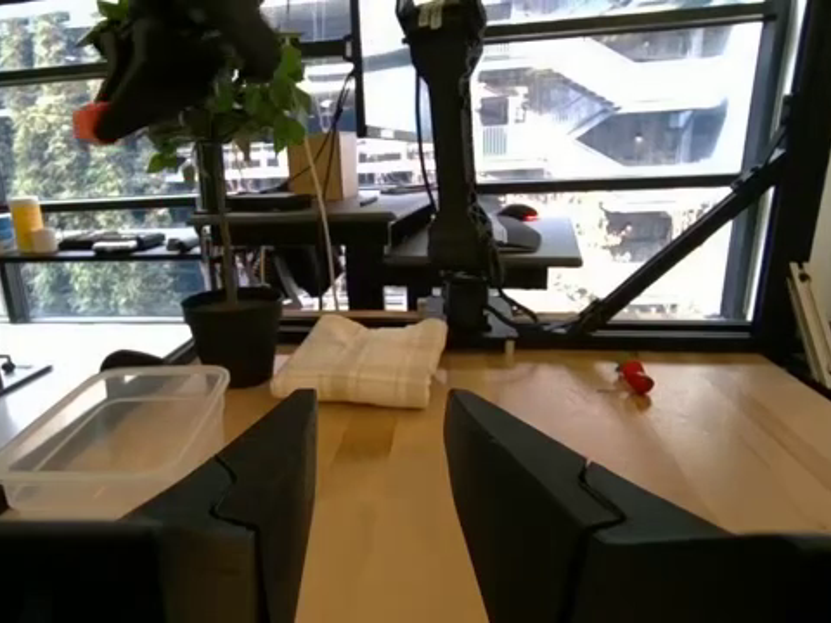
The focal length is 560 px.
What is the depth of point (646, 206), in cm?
308.9
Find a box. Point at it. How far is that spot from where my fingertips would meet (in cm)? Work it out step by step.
Where the fingertips would meet: at (385, 414), depth ≈ 11.0 cm
Box: at (64, 481), depth ≈ 34.1 cm
Forward = object depth - fingertip depth = 34.1 - 11.0 = 23.1 cm
Right of the fingertips ≈ -17.5 cm
Down from the fingertips ≈ 8.2 cm
Total distance = √(forward² + right² + down²) = √(23.1² + (-17.5)² + 8.2²) = 30.1 cm
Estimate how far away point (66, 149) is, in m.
3.401
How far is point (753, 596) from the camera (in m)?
0.038
